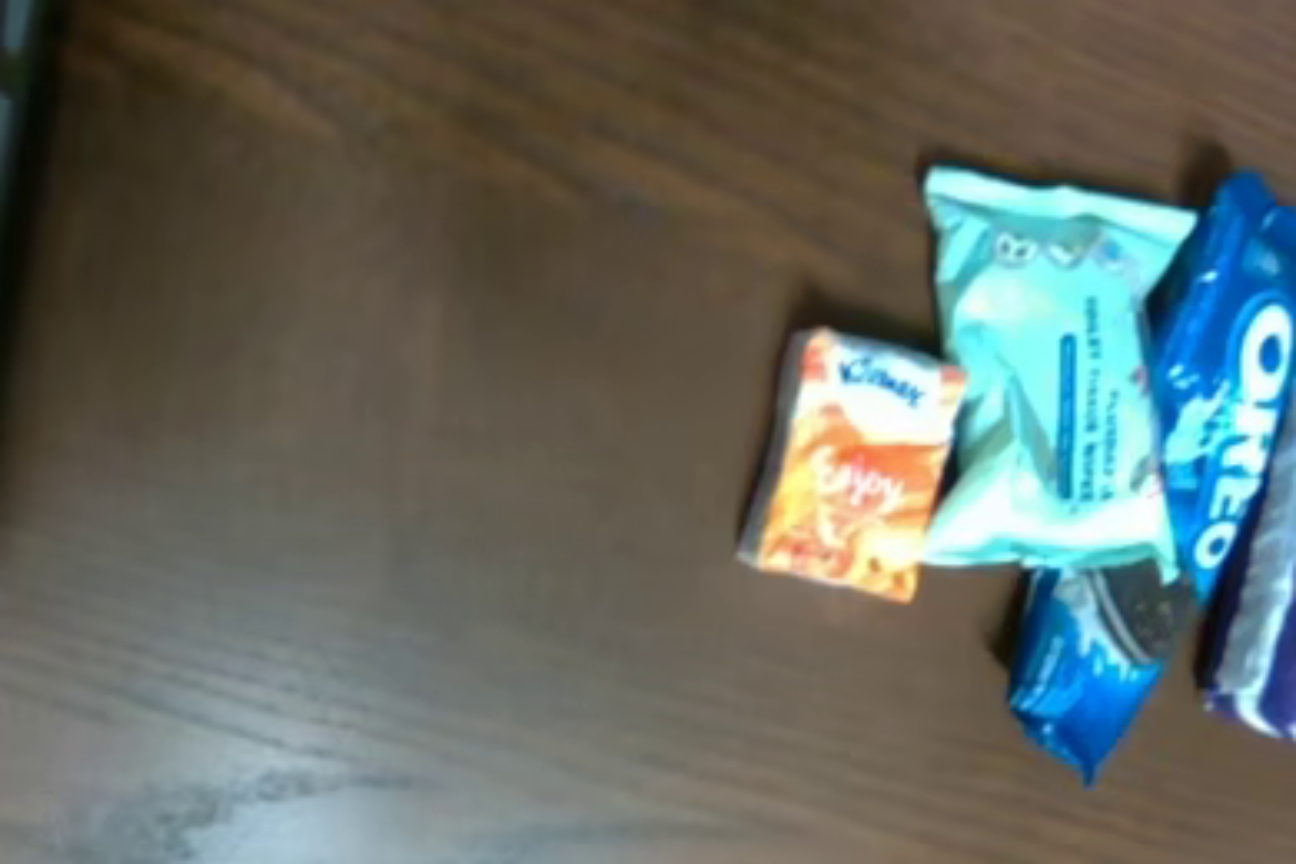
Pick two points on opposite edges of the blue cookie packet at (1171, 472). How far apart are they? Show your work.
Actual size ≈ 18.8 cm
Edge pixels: (1049, 748), (1290, 208)
Size in pixels = √((1290 - 1049)² + (748 - 208)²) = 591 px
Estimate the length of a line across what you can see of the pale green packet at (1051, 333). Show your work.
Actual size ≈ 11.6 cm
Edge pixels: (1039, 562), (1060, 187)
Size in pixels = √((1060 - 1039)² + (562 - 187)²) = 376 px
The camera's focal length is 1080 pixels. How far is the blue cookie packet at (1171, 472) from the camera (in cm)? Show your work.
Distance = focal length · actual size / size in pixels = 1080 · 18.8 / 591 = 34.4 cm
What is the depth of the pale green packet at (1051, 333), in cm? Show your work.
Distance = focal length · actual size / size in pixels = 1080 · 11.6 / 376 = 33.3 cm
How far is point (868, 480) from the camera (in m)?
0.318
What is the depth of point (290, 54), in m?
0.304
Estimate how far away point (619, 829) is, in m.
0.349
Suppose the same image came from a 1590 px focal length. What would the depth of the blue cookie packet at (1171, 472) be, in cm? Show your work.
Distance = focal length · actual size / size in pixels = 1590 · 18.8 / 591 = 50.6 cm
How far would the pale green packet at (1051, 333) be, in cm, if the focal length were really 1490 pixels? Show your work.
Distance = focal length · actual size / size in pixels = 1490 · 11.6 / 376 = 46.0 cm
